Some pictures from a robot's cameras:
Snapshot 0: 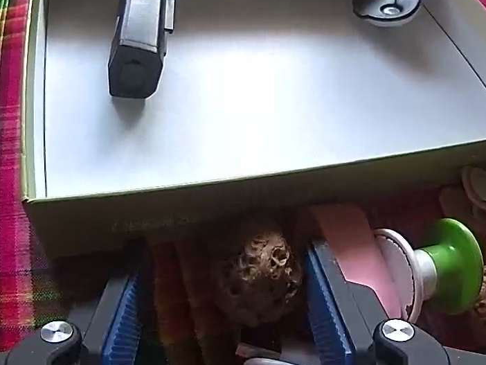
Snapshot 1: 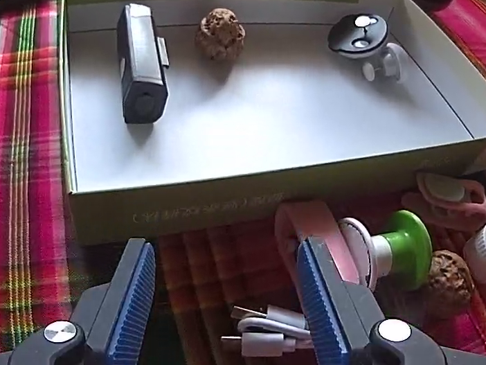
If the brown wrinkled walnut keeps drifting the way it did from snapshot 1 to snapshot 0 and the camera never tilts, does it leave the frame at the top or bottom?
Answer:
bottom
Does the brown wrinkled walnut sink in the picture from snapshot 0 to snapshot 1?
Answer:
no
